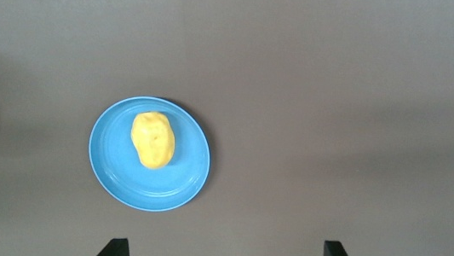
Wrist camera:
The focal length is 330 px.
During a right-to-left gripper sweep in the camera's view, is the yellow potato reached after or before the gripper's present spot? after
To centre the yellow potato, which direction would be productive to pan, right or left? left
